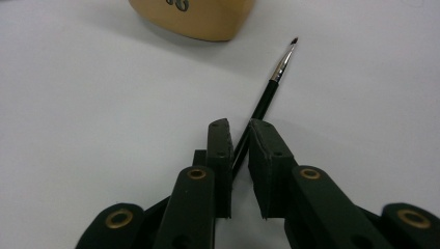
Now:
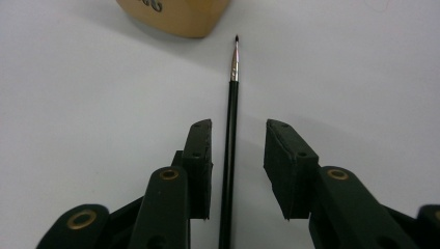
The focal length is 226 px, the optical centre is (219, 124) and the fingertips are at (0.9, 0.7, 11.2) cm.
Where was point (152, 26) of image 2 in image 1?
[171, 30]
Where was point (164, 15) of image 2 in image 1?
[189, 14]
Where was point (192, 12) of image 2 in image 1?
[222, 11]
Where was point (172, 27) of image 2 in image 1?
[197, 29]
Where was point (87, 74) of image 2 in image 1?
[99, 85]
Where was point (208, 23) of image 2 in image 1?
[236, 23]
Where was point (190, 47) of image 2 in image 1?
[215, 51]
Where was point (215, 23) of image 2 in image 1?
[241, 25]
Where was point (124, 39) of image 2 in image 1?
[139, 46]
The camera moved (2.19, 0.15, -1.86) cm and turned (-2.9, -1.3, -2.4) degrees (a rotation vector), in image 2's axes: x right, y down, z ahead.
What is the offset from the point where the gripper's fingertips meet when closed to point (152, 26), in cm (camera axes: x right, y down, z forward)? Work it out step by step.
In image 1: (171, 30)
Lens distortion: small
Without the rotation = (171, 30) rotated by (2.9, 1.3, 2.4) degrees = (180, 15)
Disparity in x = 180 - 152 = 28 px
Pixels from centre = 180 - 219 = -39 px
Depth = (focal length * move right - pixels from centre * move ahead) / disparity = (226 * 2.19 - (-39) * (-1.86)) / 28 = (494.94 - 72.54) / 28 = 422.4 / 28 = 15.1 cm
Right of the camera = (x - centre x) * depth / focal length = (152 - 219) * 15.1 / 226 = -4.5 cm
Down from the camera = (y - centre y) * depth / focal length = (26 - 124) * 15.1 / 226 = -6.5 cm
From the fingertips = (right, down, depth) - fingertips = (-4.5, -6.5, 15.1) - (0.9, 0.7, 11.2) = (-5.4, -7.2, 3.9) cm
If I closed now, would that point be between the fingertips? no
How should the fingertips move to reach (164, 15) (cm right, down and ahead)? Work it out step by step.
In image 1: (189, 14)
Lens distortion: small
Without the rotation = (189, 14) rotated by (2.9, 1.3, 2.4) degrees = (198, -1)
Disparity in x = 198 - 164 = 34 px
Pixels from centre = 198 - 219 = -21 px
Depth = (focal length * move right - pixels from centre * move ahead) / disparity = (226 * 2.19 - (-21) * (-1.86)) / 34 = (494.94 - 39.06) / 34 = 455.88 / 34 = 13.4 cm
Right of the camera = (x - centre x) * depth / focal length = (164 - 219) * 13.4 / 226 = -3.3 cm
Down from the camera = (y - centre y) * depth / focal length = (15 - 124) * 13.4 / 226 = -6.5 cm
From the fingertips = (right, down, depth) - fingertips = (-3.3, -6.5, 13.4) - (0.9, 0.7, 11.2) = (-4.2, -7.2, 2.2) cm
If I closed now, would that point be between the fingertips? no
